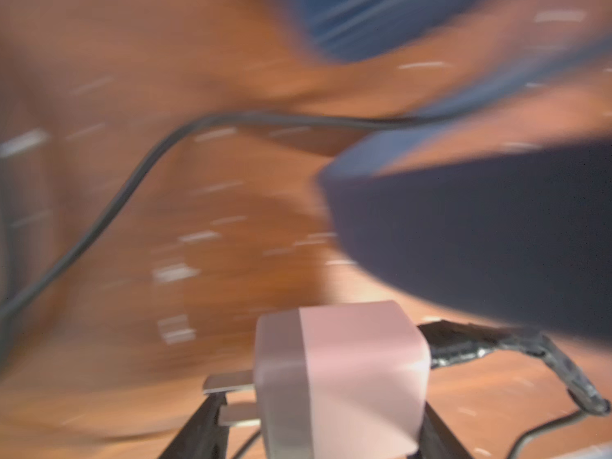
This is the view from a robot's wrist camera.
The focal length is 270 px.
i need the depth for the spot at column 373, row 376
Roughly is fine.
Depth: 0.07m.
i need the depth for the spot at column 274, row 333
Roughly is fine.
Depth: 0.07m.
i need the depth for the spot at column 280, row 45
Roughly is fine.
Depth: 0.10m.
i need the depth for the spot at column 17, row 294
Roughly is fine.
Depth: 0.09m.
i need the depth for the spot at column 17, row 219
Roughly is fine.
Depth: 0.08m.
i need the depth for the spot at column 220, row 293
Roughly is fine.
Depth: 0.11m.
